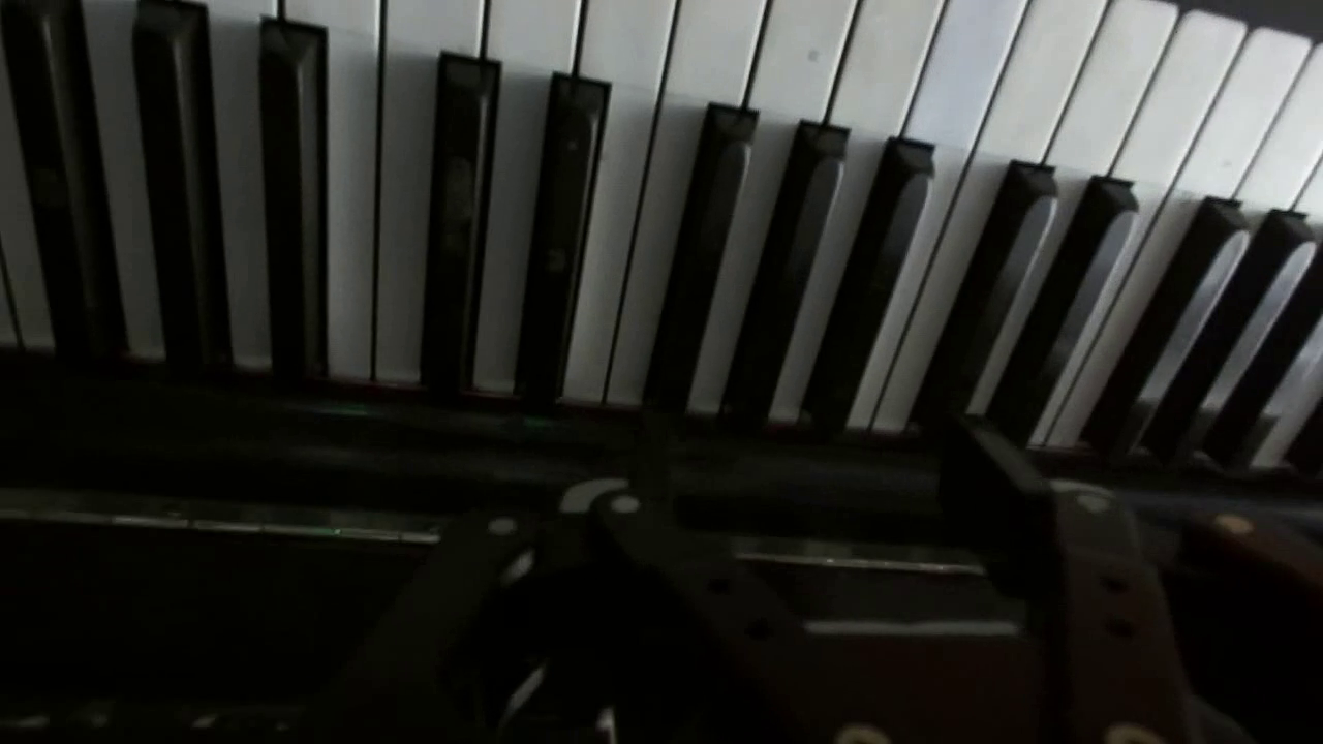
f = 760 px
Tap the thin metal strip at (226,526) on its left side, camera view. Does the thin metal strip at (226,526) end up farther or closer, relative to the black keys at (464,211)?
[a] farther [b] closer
b
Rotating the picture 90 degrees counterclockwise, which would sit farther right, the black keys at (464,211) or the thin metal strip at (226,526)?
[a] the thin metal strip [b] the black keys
a
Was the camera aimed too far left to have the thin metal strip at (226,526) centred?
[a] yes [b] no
b
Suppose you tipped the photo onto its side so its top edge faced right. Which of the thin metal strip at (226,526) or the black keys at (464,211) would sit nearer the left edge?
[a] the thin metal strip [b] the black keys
a
